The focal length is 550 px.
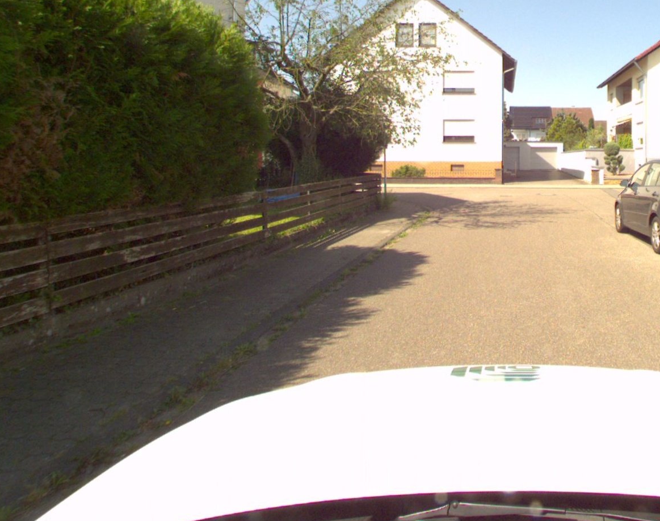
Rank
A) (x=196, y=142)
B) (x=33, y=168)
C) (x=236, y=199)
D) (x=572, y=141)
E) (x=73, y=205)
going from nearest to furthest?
(x=33, y=168) < (x=73, y=205) < (x=196, y=142) < (x=236, y=199) < (x=572, y=141)

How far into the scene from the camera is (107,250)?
6701 mm

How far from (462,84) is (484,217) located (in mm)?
18870

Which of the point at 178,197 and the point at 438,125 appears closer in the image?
the point at 178,197

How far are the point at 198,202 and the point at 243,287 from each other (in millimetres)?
1163

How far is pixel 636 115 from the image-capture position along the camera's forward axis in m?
29.7

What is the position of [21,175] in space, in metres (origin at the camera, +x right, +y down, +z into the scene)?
(-2.22, -0.69, 4.95)

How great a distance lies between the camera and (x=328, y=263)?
8.65 m

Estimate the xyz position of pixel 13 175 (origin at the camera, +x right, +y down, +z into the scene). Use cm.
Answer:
(-225, -69, 492)

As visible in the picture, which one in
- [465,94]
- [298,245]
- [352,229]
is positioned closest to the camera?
[298,245]

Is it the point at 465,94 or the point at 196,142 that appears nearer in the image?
the point at 196,142

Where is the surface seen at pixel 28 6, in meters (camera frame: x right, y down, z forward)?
(-2.12, -1.87, 4.54)

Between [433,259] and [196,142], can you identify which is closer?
[196,142]

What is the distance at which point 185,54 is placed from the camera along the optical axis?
6134 mm

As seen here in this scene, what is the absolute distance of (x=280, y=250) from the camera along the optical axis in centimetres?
993

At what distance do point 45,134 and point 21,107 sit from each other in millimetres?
256

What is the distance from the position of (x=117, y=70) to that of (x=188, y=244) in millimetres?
2396

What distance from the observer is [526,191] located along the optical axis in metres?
22.4

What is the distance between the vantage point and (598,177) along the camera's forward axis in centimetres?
2666

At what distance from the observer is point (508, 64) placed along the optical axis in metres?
30.5

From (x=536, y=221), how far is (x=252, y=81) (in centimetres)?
790

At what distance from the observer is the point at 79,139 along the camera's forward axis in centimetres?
543

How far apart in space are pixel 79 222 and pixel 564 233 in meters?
8.09
